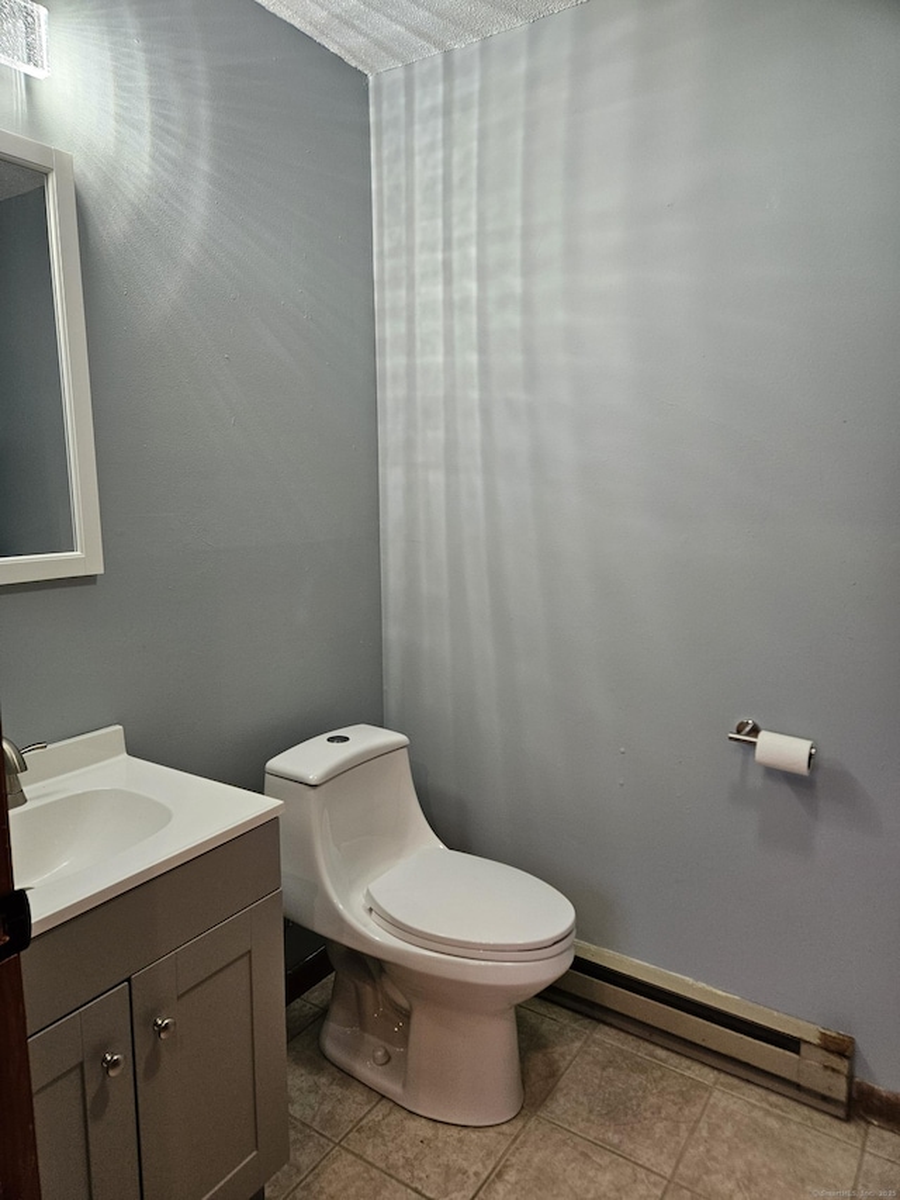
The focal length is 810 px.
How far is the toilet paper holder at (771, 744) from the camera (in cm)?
176.7
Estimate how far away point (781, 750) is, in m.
1.681
